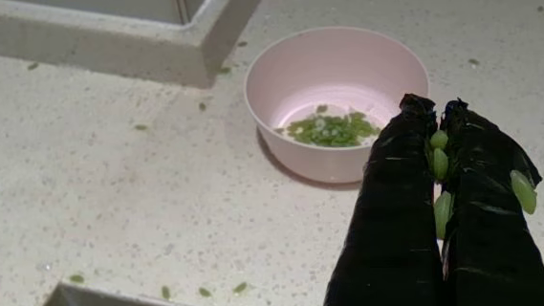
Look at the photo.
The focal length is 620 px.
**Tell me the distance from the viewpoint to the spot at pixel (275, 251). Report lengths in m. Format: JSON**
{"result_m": 0.366}

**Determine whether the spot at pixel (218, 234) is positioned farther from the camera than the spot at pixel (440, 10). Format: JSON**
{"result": false}

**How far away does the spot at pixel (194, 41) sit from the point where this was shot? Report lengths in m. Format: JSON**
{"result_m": 0.445}

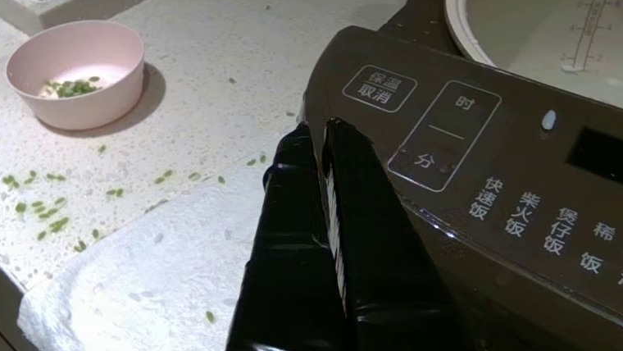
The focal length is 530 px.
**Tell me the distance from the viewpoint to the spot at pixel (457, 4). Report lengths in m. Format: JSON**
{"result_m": 0.276}

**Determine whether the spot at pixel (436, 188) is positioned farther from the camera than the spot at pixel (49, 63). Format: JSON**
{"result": false}

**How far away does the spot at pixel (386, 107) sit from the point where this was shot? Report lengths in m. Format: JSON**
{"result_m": 0.181}

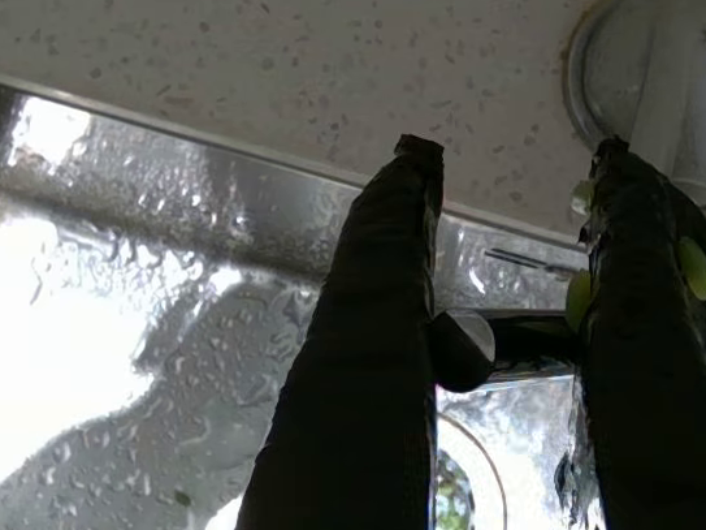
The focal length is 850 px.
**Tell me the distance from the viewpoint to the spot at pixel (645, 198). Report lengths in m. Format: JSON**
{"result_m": 0.120}

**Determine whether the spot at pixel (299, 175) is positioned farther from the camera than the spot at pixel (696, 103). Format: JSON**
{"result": true}

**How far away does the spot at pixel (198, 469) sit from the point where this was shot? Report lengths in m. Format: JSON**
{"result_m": 0.396}

